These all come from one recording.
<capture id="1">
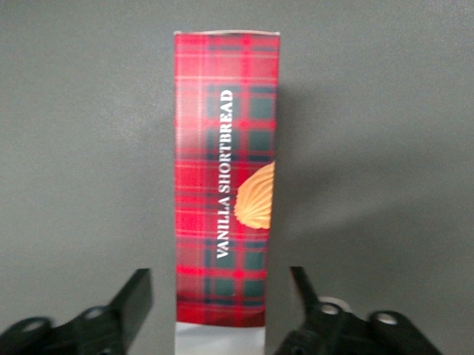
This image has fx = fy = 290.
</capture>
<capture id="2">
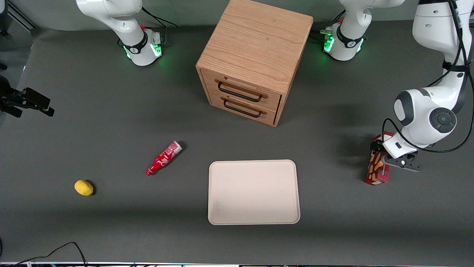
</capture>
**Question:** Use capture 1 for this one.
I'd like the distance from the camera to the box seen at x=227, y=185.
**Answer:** I'd say 0.116 m.

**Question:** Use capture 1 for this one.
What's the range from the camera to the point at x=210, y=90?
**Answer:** 0.111 m or so.

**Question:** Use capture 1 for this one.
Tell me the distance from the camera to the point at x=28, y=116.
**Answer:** I'd estimate 0.220 m.

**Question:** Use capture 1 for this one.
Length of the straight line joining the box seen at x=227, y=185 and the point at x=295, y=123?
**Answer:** roughly 0.111 m

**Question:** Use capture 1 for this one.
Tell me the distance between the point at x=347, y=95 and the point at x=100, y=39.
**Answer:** 0.183 m

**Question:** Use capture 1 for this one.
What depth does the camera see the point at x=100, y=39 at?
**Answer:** Depth: 0.209 m.

